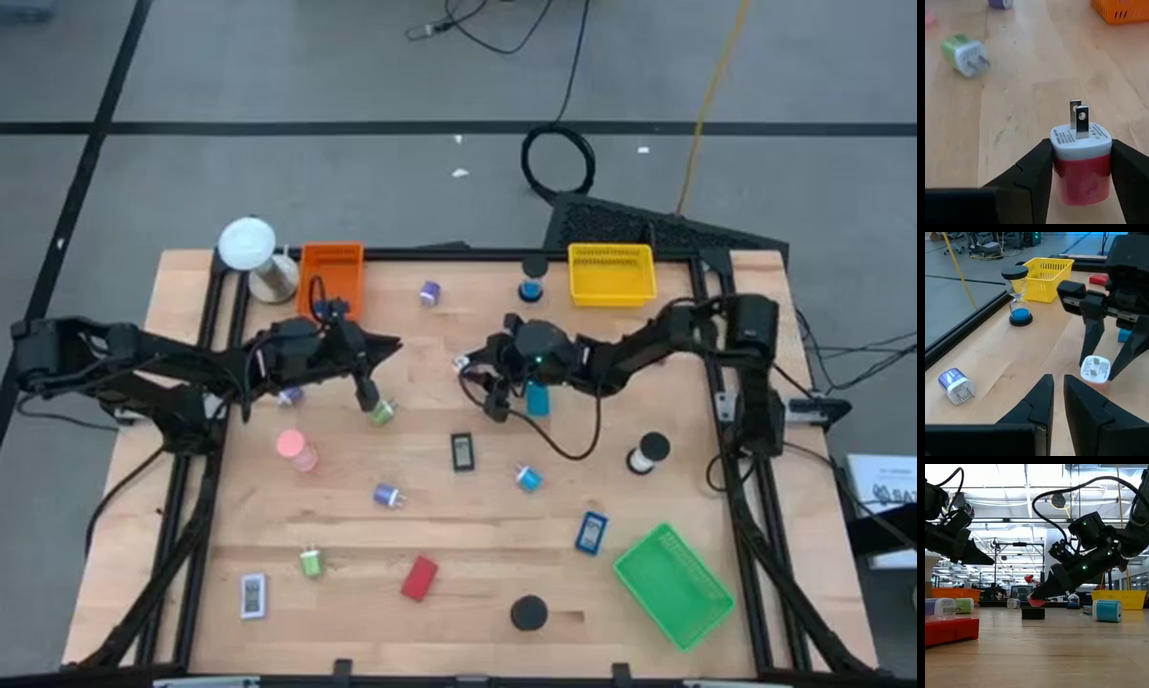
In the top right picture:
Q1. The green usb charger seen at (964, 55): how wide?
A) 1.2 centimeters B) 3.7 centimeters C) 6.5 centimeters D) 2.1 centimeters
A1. B

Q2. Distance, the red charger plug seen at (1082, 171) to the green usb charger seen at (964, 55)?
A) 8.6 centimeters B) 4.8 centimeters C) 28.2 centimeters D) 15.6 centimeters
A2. D

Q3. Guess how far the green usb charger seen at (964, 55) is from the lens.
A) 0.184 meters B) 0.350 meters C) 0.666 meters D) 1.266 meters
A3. A

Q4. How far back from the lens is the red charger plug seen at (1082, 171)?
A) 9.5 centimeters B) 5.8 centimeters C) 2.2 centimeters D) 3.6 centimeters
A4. A

